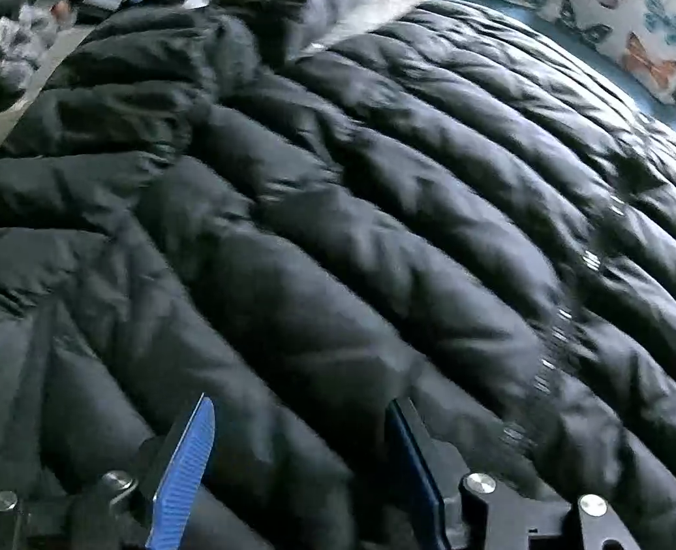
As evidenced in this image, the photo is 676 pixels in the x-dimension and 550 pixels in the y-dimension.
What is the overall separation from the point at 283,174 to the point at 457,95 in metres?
0.11

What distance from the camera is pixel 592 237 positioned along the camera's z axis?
0.560ft

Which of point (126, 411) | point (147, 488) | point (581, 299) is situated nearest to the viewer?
point (147, 488)

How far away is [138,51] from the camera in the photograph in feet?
0.55

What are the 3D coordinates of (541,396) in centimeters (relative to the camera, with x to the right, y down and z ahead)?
(7.6, 4.3, 12.9)

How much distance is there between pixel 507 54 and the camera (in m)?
0.23

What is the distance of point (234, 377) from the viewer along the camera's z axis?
0.409ft

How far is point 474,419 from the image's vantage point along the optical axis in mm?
123

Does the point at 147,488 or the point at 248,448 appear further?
the point at 248,448

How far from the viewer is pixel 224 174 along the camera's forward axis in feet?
0.54

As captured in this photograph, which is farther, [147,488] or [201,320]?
[201,320]

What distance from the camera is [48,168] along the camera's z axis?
14.7 centimetres

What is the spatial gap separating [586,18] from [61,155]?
4.331 ft

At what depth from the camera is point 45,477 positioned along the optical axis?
92mm

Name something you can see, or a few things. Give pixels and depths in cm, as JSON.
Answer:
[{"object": "coat", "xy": [393, 186], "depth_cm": 16.3}]

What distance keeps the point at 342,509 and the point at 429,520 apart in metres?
0.05

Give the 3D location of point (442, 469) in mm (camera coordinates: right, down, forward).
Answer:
(24, 42, 79)

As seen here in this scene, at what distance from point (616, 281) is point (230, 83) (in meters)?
0.22
